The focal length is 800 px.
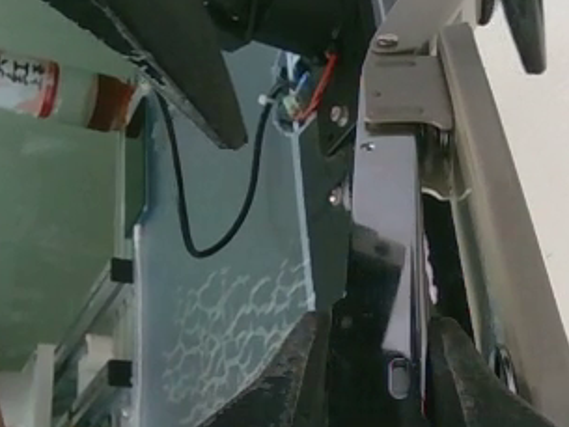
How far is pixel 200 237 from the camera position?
0.753 meters

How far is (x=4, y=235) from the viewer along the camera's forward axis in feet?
6.099

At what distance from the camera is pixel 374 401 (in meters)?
0.124

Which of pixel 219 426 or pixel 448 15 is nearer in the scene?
pixel 219 426

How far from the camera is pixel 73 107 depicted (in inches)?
42.46

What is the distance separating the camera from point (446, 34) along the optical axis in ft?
0.676

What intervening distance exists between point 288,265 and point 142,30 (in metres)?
0.390

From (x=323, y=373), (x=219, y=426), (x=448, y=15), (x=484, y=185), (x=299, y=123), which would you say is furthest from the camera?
(x=299, y=123)

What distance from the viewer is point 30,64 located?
104.5cm

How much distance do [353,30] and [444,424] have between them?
47.8 cm

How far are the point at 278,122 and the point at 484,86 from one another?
46.3 centimetres

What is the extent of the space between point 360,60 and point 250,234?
0.187m

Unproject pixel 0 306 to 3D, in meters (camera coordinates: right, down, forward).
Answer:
(-0.662, 0.224, 1.994)

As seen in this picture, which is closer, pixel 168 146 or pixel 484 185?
pixel 484 185

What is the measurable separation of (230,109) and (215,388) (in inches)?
18.23

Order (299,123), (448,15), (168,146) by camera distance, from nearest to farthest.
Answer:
(448,15) → (299,123) → (168,146)

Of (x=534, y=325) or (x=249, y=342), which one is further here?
(x=249, y=342)

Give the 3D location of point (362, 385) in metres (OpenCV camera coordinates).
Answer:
(0.013, 0.027, 0.126)

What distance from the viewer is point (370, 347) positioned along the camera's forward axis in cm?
13.2

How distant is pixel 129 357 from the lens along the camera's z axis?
0.885 metres

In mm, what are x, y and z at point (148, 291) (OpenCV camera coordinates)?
(-140, 84, 871)

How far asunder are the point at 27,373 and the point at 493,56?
2.934ft

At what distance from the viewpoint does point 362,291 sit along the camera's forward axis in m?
0.141
